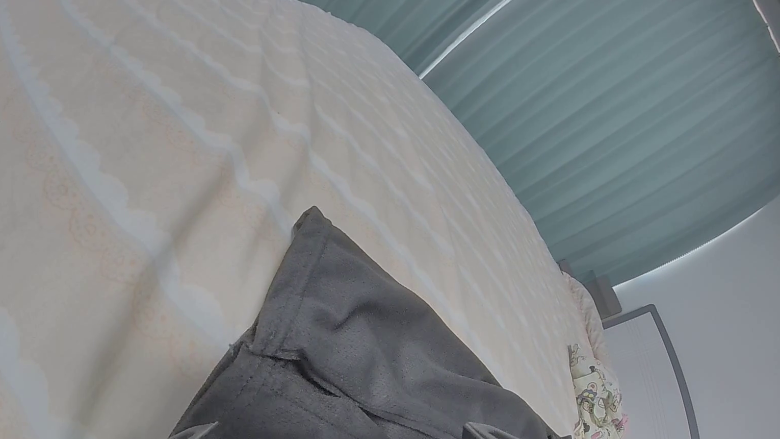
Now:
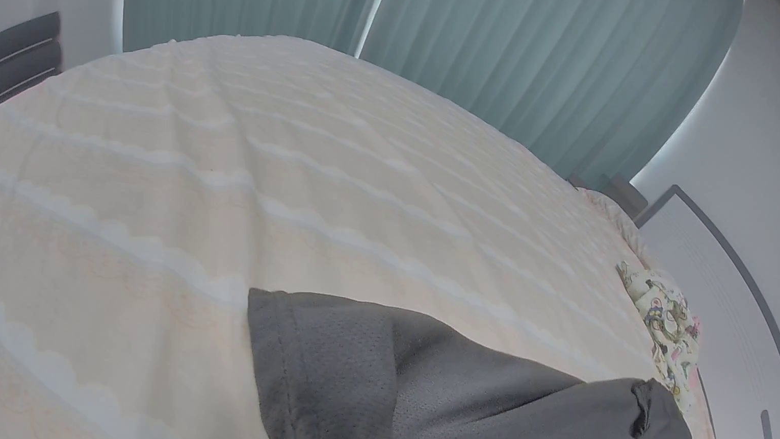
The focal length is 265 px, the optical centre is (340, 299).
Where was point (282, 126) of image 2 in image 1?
[341, 107]
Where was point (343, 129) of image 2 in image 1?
[387, 132]
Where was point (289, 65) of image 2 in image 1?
[362, 60]
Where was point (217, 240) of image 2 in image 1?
[272, 163]
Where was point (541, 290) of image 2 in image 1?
[495, 322]
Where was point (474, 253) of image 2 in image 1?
[452, 268]
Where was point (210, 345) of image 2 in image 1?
[244, 226]
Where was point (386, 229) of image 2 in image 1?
[392, 217]
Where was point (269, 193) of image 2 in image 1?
[317, 151]
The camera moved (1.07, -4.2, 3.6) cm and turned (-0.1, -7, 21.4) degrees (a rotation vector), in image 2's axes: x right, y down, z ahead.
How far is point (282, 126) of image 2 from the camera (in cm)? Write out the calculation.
Same point in image 1: (341, 107)
Lens distortion: too large to triangulate
Estimated depth ≈ 24.6 cm
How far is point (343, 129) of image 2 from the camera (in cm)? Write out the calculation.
Same point in image 1: (387, 132)
Lens distortion: too large to triangulate
Estimated depth ≈ 28.7 cm
